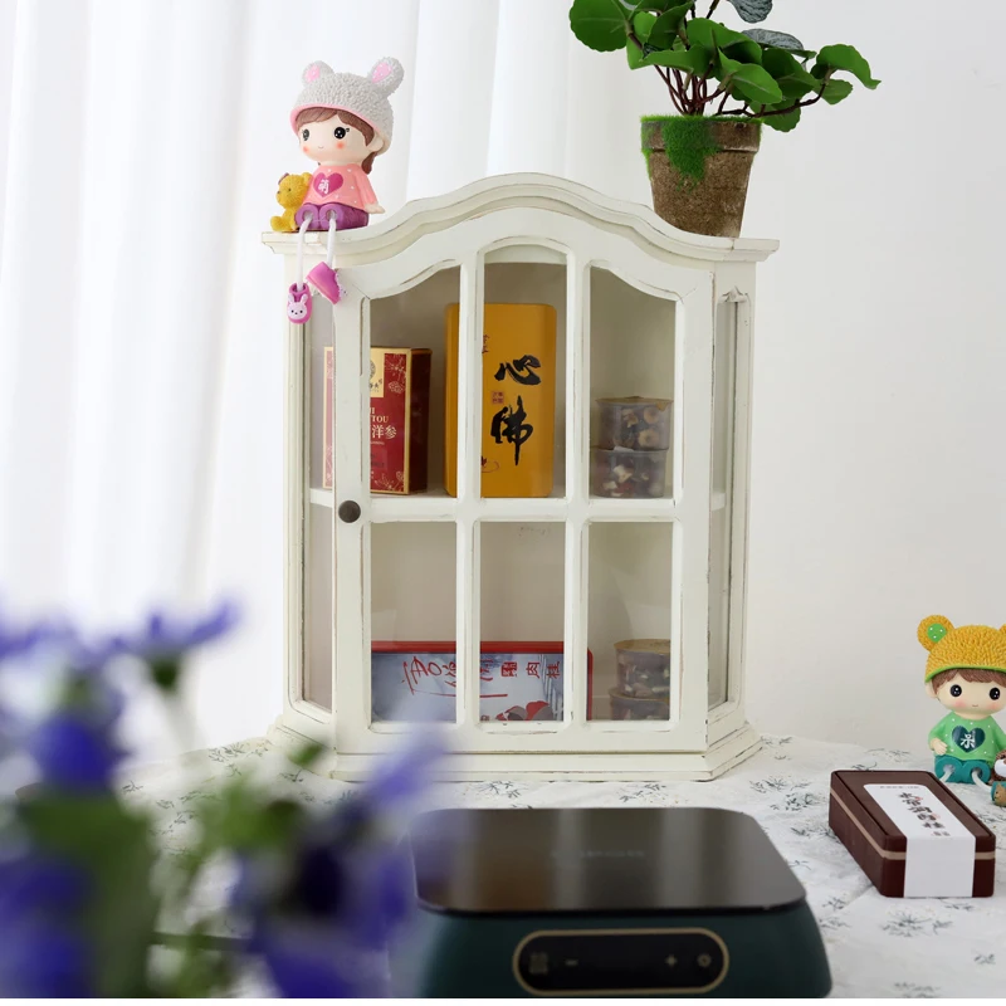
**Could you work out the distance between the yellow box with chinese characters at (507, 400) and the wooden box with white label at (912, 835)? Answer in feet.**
1.6 ft

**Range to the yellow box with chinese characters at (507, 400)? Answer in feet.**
4.9 ft

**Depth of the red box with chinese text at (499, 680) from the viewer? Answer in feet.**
5.0 ft

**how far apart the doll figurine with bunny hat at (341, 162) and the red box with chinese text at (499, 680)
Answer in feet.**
1.5 ft

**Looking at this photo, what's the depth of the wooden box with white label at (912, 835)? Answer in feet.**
4.2 ft

